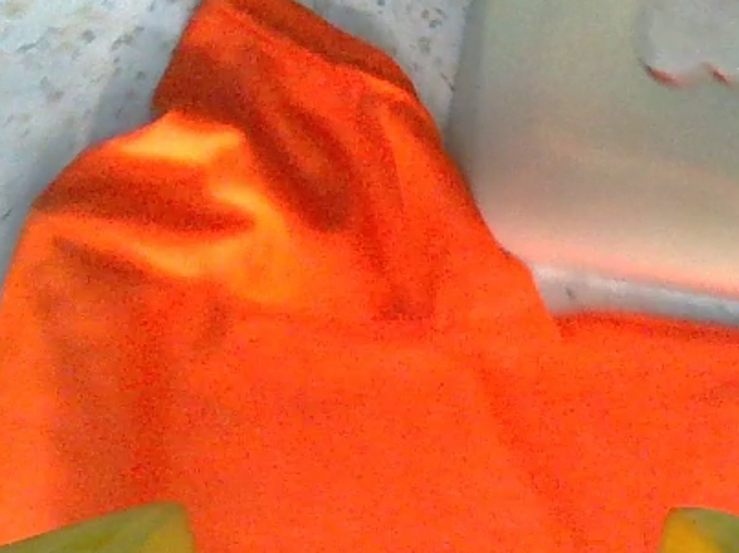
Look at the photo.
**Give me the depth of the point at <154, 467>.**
Its depth is about 0.221 m.

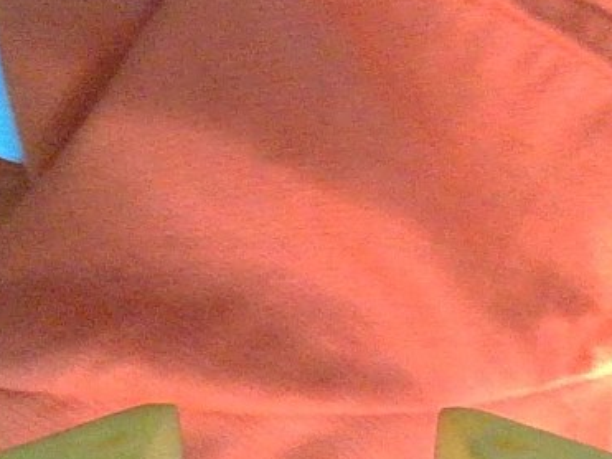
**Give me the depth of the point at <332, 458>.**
Its depth is about 0.138 m.

